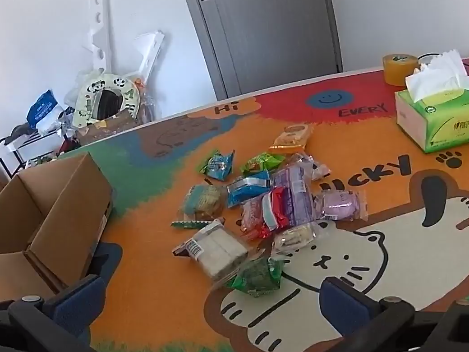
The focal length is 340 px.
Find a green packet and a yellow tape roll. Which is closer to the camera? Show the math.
Green packet: at (264, 162), depth ≈ 44.8 cm
Yellow tape roll: at (399, 66), depth ≈ 55.9 cm
Comparison: 44.8 < 55.9
Closer: green packet
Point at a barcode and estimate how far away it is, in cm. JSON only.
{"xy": [191, 245], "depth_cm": 35.3}
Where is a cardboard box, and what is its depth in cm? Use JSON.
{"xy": [34, 243], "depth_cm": 31.3}
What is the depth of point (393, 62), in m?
0.569
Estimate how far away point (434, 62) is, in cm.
38.1
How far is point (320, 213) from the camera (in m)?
0.349
